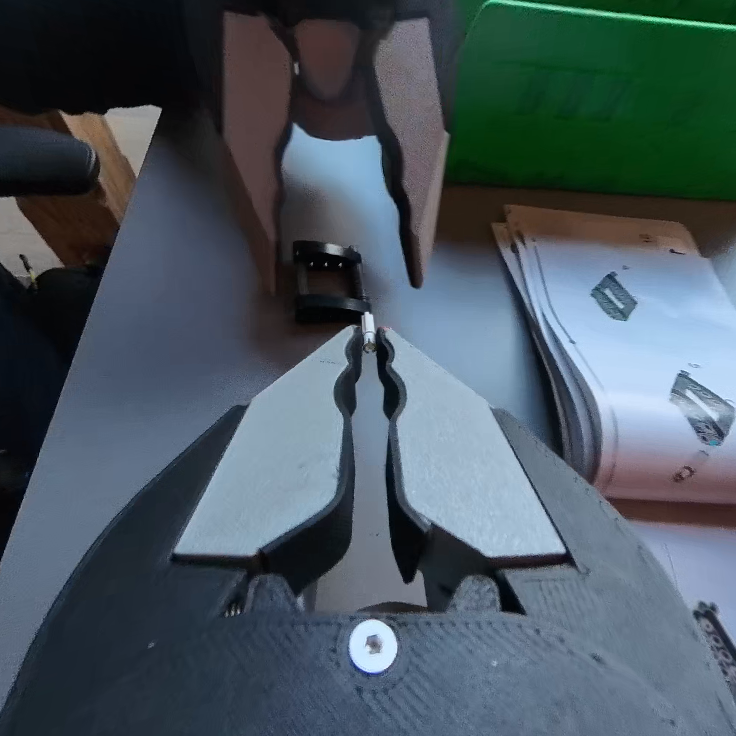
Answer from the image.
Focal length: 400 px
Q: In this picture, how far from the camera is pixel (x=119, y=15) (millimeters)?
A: about 249 millimeters
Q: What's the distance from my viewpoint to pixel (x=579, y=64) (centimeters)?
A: about 20.8 centimeters
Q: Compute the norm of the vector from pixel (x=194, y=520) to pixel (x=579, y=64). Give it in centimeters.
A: about 27.0 centimeters
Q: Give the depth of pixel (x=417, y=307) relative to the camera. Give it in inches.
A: about 8.8 inches
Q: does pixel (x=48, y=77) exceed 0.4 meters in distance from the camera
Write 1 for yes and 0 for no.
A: 0
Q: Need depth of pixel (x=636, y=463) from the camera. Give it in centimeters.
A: about 15.4 centimeters
